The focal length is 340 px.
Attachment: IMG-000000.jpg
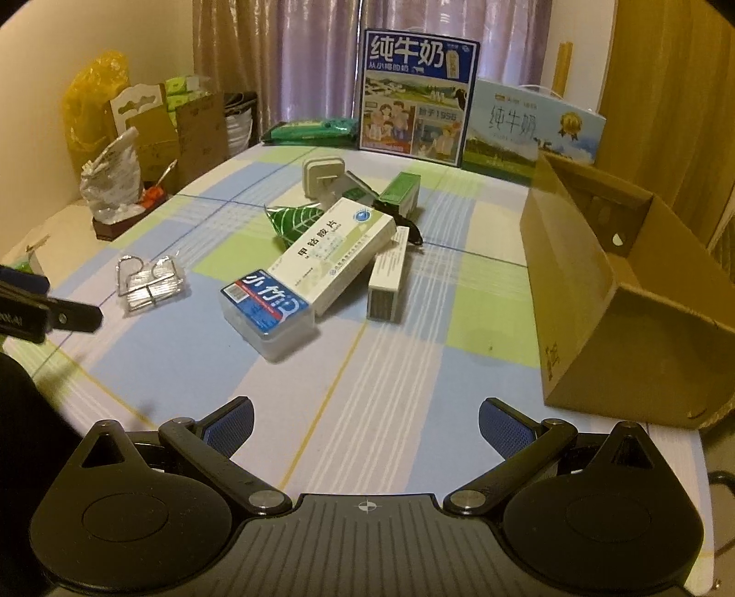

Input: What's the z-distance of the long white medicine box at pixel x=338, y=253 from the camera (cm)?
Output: 32.0
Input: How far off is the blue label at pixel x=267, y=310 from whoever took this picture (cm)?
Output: 27.6
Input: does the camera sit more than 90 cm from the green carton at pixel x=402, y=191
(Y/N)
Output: N
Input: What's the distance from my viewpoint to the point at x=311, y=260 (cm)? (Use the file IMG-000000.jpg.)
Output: 32.3
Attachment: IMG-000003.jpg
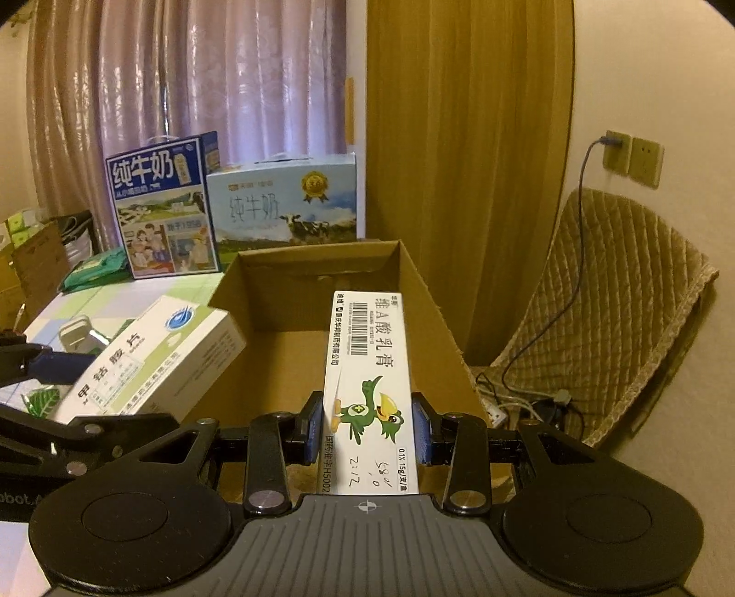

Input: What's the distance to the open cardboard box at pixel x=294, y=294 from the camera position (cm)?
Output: 44.9
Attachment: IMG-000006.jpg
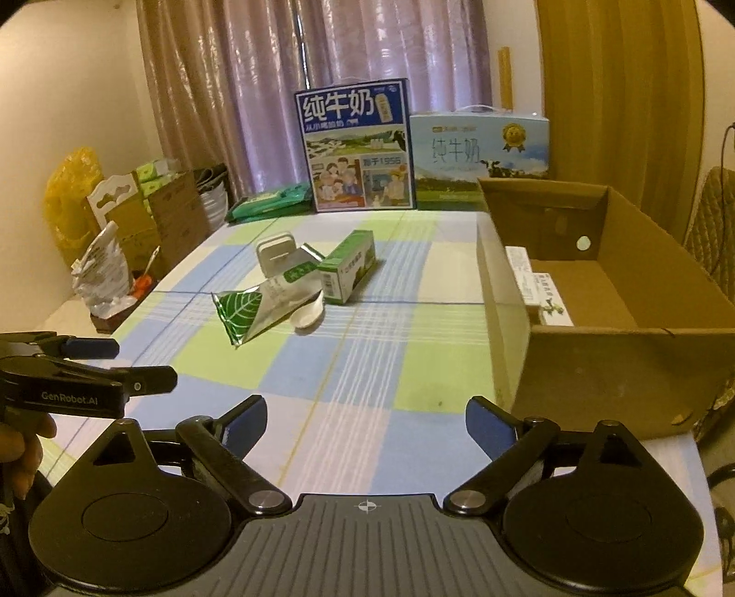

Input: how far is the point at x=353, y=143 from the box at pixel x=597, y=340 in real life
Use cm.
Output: 60.1
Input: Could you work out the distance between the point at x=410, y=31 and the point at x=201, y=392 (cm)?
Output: 157.1
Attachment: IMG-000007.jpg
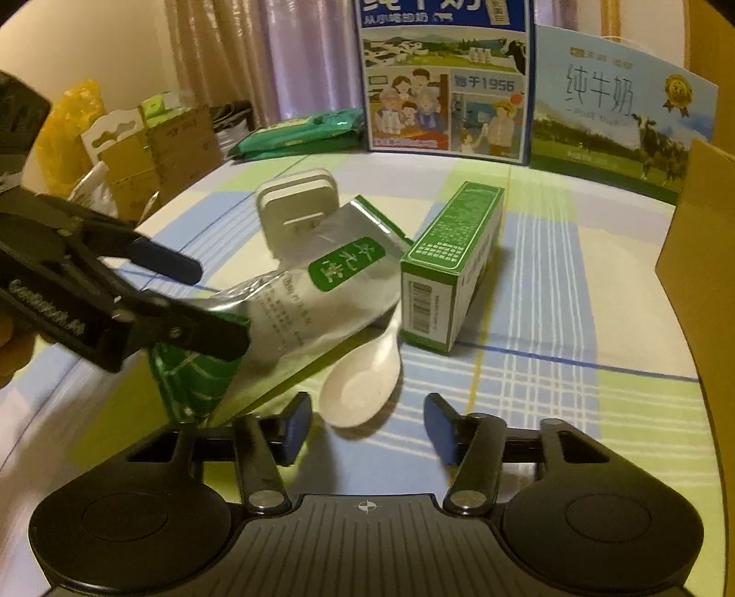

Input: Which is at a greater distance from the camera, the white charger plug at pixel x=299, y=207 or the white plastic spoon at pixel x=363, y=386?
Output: white charger plug
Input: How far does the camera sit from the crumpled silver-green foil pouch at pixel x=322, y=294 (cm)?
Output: 18.3
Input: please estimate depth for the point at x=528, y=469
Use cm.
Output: 12.4
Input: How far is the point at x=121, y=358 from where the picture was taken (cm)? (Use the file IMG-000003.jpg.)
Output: 14.9
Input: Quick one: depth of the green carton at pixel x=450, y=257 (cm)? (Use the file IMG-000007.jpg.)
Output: 16.0
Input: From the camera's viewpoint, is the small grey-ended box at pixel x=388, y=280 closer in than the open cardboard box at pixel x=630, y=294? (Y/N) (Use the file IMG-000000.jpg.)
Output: N
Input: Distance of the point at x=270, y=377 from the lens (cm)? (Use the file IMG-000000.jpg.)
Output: 26.5
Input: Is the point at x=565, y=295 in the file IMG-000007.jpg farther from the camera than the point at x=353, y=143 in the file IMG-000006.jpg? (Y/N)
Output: N
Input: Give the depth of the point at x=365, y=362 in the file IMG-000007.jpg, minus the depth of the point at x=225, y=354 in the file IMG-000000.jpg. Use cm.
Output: -8.9
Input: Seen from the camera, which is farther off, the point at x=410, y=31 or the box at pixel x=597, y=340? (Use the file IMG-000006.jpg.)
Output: point at x=410, y=31
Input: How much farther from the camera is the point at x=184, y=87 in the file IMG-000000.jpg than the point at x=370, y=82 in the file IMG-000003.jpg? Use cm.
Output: 50.5
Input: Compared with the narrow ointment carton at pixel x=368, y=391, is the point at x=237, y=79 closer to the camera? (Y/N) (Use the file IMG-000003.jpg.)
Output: N
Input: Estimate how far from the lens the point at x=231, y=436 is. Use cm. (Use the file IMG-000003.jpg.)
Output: 8.5
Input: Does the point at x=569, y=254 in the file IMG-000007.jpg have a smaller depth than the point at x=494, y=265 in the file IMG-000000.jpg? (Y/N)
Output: Y
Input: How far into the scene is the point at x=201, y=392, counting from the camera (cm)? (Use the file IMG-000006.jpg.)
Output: 35.0
